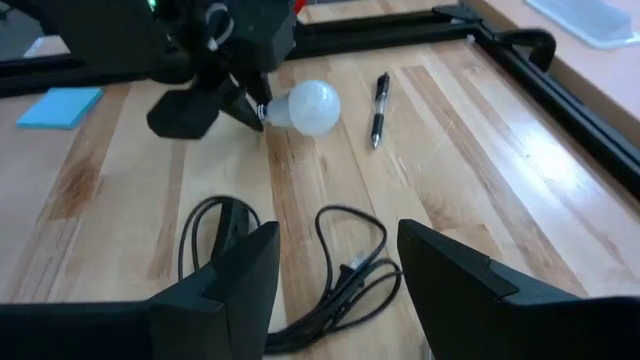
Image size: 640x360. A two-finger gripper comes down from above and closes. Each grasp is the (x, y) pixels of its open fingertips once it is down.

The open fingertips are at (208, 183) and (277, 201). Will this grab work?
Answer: No

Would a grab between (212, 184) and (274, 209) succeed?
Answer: No

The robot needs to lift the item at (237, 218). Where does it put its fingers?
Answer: [[185, 242], [260, 203]]

